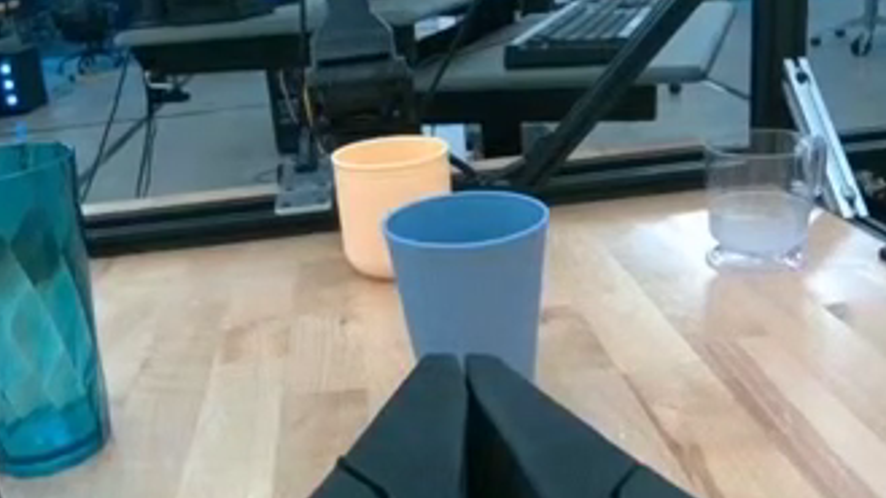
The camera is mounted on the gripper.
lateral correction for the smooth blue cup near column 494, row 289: right
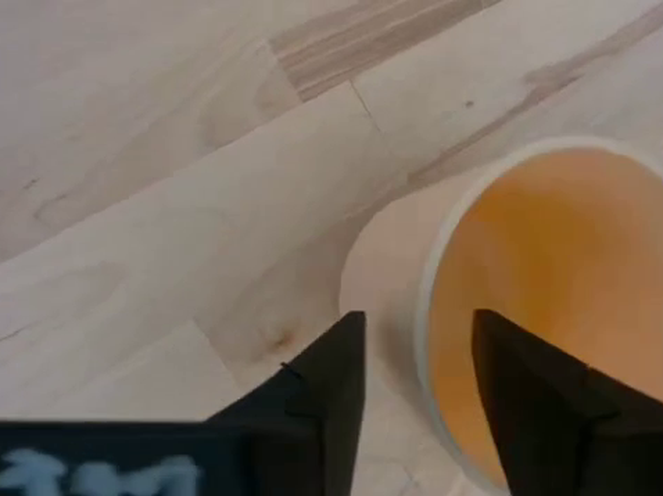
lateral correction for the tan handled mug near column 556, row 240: right
